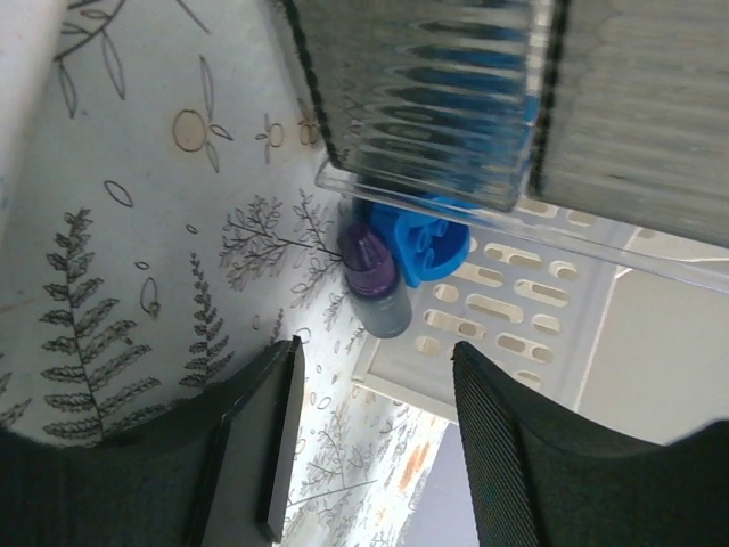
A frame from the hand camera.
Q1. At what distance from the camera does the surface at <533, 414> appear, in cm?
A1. 8.3 centimeters or so.

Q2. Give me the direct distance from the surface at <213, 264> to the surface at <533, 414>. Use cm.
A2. Just about 7.5 centimeters.

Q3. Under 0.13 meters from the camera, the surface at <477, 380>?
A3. Yes.

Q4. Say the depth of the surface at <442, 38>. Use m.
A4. About 0.091 meters from the camera.

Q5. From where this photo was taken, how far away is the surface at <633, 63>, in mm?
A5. I'd estimate 83 millimeters.

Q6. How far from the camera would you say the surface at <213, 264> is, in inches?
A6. 4.4 inches.

